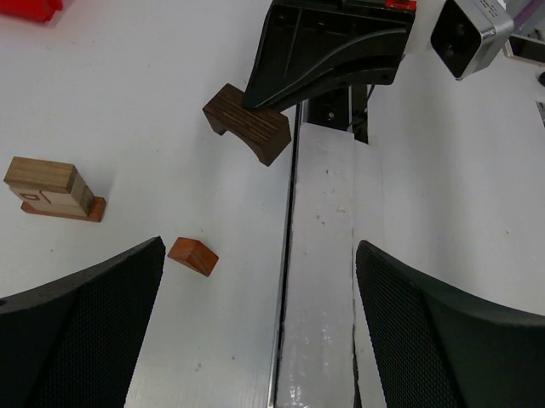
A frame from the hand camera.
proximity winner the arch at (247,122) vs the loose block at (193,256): the arch
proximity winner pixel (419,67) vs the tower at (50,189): the tower at (50,189)
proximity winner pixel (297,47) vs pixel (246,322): pixel (297,47)
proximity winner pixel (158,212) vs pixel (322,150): pixel (158,212)
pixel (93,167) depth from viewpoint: 0.448 m
